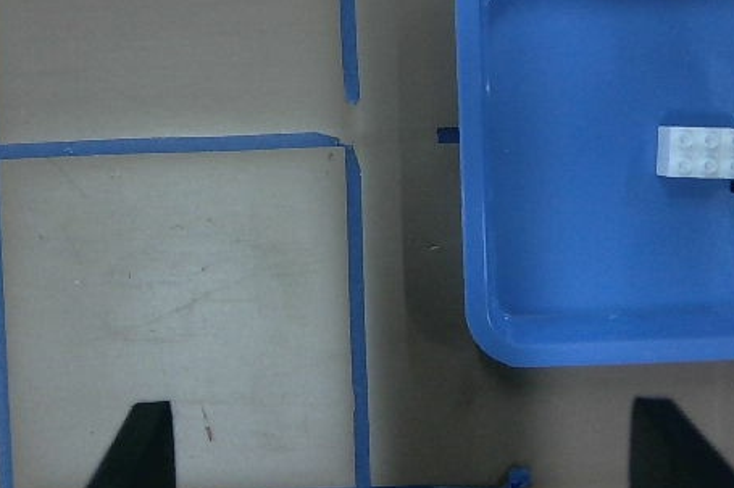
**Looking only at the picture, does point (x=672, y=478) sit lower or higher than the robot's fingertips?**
lower

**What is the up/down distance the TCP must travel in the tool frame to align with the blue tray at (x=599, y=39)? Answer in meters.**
0.085 up

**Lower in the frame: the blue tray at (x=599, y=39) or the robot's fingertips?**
the robot's fingertips

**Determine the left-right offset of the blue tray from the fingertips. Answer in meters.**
0.149 to the right

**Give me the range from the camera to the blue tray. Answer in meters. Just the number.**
0.489

